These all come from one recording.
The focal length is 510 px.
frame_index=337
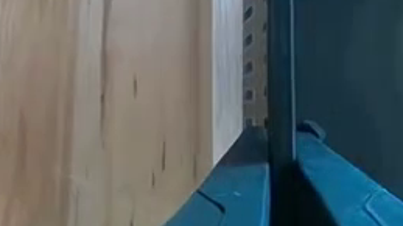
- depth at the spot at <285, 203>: 9.2 centimetres.
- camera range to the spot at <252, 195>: 7.5 centimetres.
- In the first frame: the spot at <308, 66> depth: 19.2 centimetres.
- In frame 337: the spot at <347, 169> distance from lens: 8.5 centimetres.
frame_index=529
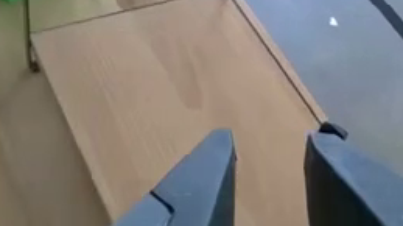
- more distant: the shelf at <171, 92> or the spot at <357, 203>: The shelf at <171, 92>.
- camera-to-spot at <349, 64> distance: 181.1 centimetres.
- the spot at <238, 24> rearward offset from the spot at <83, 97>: 8.8 centimetres.
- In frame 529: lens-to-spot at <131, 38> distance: 45.5 centimetres.
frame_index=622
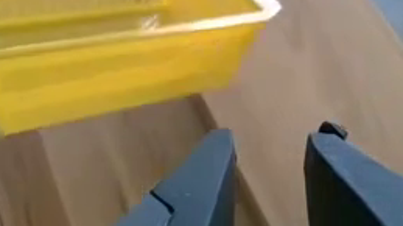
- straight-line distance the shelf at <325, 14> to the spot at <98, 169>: 24.5 centimetres.
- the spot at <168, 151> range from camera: 41.4 centimetres.
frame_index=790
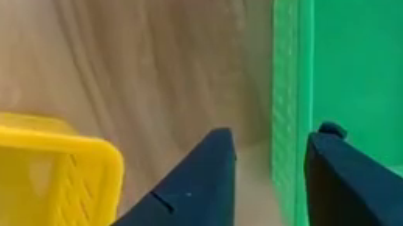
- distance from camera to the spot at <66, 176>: 19.1 centimetres.
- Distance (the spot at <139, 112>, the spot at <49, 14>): 5.1 centimetres.
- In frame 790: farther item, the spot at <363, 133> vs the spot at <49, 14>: The spot at <363, 133>.
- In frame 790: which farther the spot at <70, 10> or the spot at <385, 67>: The spot at <385, 67>.
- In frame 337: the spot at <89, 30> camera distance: 20.1 centimetres.
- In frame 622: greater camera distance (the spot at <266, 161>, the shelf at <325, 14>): The shelf at <325, 14>.
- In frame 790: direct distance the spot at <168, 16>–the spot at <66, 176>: 7.1 centimetres.
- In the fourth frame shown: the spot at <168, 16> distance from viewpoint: 19.4 centimetres.
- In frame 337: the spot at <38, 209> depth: 19.5 centimetres.
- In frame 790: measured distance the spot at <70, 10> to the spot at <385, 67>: 13.7 centimetres.
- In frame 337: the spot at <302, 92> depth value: 19.0 centimetres.
